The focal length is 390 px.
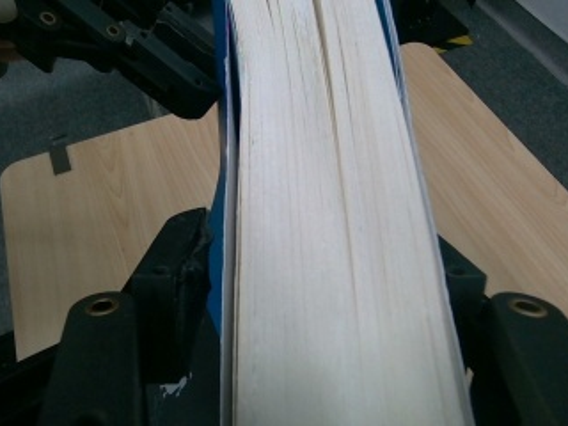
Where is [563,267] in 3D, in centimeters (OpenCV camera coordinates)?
(28.3, 5.5, 40.9)

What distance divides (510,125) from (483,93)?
0.15 metres

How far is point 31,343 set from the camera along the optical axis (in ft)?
1.13

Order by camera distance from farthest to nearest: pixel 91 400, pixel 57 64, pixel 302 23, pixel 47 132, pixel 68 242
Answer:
1. pixel 57 64
2. pixel 47 132
3. pixel 68 242
4. pixel 302 23
5. pixel 91 400

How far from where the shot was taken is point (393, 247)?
75mm

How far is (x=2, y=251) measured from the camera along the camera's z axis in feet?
3.31

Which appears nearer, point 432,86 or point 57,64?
point 432,86

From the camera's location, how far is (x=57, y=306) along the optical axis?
362 millimetres

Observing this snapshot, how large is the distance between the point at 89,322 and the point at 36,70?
5.431 feet

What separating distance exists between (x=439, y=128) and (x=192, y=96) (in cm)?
41.0

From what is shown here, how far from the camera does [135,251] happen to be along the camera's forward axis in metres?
0.40

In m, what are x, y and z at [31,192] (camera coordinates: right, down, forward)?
(-0.290, -0.024, 0.422)

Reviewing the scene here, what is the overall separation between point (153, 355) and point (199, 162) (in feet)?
1.32

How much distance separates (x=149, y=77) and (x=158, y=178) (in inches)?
11.79

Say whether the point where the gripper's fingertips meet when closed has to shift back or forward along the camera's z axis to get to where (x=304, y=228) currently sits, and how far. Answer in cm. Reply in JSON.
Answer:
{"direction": "back", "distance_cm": 3.6}

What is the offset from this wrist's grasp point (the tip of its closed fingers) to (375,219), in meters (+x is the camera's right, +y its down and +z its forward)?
(0.017, -0.005, -0.036)

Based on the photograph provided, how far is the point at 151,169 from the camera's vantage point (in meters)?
0.45

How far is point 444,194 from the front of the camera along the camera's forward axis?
17.53 inches

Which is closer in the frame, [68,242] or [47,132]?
[68,242]

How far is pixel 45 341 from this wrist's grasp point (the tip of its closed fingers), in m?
0.34

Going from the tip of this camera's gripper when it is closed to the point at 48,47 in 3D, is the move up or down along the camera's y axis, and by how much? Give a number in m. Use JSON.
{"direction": "up", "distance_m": 0.068}

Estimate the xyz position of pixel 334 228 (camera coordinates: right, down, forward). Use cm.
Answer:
(1.0, 0.3, 7.7)

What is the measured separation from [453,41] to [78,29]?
5.366 ft

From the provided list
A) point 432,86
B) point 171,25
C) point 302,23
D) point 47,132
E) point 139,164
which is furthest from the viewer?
point 47,132

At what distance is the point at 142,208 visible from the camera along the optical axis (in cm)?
41.9

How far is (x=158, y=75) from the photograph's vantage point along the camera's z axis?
0.15 metres

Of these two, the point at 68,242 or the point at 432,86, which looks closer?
the point at 68,242
